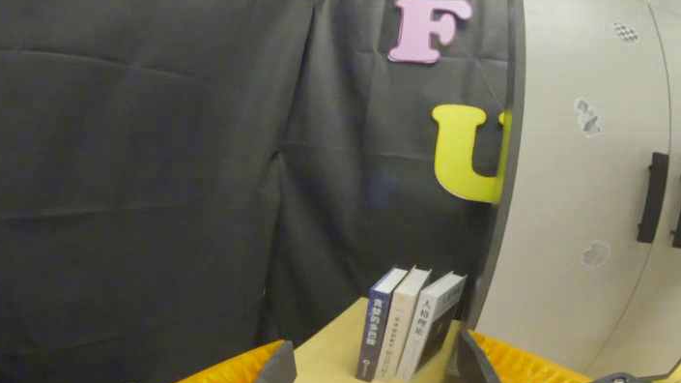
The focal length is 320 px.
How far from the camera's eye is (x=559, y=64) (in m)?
0.352

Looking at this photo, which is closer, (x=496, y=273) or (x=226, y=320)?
(x=496, y=273)

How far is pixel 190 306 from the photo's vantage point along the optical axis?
0.793m

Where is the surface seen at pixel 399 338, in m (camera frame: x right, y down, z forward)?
(0.115, 0.348, 0.563)

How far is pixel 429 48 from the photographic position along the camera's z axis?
0.939 m

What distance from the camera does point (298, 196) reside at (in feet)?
3.560

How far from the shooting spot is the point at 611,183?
329 millimetres

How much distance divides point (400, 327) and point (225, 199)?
630mm

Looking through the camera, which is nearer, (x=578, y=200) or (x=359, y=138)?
(x=578, y=200)

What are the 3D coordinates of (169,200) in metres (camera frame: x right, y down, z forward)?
(-0.458, 0.028, 0.733)

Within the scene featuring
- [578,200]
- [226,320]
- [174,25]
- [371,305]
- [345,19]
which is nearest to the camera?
[578,200]

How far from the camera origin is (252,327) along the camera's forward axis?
985mm

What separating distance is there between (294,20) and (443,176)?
871 mm

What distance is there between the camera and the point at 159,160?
69.8cm

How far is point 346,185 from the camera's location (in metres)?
1.042

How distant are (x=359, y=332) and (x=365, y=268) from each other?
0.290m

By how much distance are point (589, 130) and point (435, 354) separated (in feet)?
2.243

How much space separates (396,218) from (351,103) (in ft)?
1.557

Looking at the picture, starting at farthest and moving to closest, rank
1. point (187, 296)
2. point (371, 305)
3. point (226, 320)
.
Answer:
point (226, 320) → point (187, 296) → point (371, 305)

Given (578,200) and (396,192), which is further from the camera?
(396,192)

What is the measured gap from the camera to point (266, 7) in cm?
89.3

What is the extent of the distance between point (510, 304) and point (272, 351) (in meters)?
0.438

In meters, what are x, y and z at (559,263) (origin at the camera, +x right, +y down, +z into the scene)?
(0.336, 0.130, 0.378)
